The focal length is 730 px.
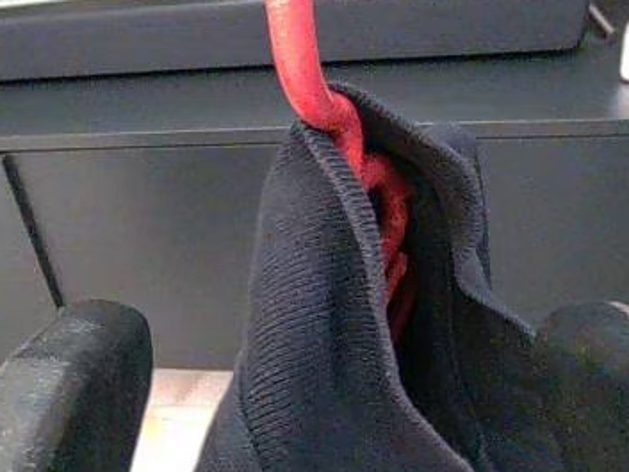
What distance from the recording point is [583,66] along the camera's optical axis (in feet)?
2.46

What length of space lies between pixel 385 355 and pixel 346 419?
0.01 meters

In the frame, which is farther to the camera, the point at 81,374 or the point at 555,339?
the point at 555,339

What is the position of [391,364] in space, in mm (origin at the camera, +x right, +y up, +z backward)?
(11, -19, -107)

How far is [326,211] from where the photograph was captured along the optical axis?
10.7cm

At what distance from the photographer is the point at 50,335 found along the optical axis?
0.08m

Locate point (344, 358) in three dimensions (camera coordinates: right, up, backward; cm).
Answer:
(0.4, -1.8, -10.6)

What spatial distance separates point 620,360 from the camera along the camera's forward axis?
79 millimetres

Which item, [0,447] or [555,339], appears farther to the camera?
[555,339]

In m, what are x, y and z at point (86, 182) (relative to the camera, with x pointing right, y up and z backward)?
(-0.247, 0.057, -0.779)

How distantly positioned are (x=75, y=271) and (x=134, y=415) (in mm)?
802

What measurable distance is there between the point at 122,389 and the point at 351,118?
0.06 metres

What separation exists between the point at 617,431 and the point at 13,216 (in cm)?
83.1

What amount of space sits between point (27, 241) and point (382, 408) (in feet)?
2.62

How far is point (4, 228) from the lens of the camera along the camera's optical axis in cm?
82.8

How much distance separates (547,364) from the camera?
96mm

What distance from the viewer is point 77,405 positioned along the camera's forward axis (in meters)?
0.07

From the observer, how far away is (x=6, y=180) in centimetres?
79.1

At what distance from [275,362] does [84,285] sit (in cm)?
80.1

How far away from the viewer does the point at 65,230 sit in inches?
32.20
